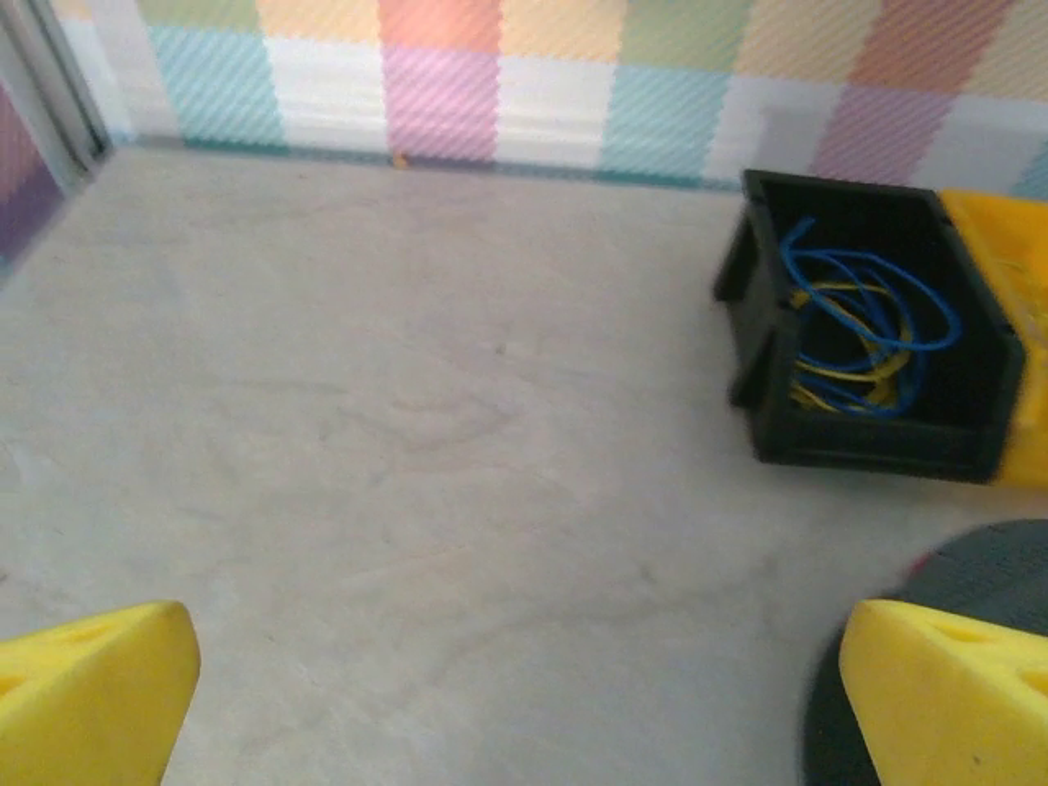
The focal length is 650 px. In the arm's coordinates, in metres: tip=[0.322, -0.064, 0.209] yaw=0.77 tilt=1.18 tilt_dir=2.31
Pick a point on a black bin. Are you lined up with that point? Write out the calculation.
Black bin: at (952, 434)
Spot straight below the gripper: below the image
Gap right in the image ≈ 0.228 m
Gap up in the image ≈ 0.159 m
Image right, in the arm's axes = (cos(yaw), sin(yaw)) = (cos(0.77), sin(0.77)) = (0.718, 0.696)
Image up, in the arm's axes = (-sin(yaw), cos(yaw)) = (-0.696, 0.718)
Move = gap right × image right + gap up × image up = 0.228 × (0.718, 0.696) + 0.159 × (-0.696, 0.718) = (0.053, 0.273) m
Target = tip + move = (0.322, -0.064) + (0.053, 0.273) = (0.375, 0.209) m
Length of the move = √(0.053² + 0.273²) = 0.278 m
Lined up (within 0.02 m)? 0.278 ≥ 0.02, so no
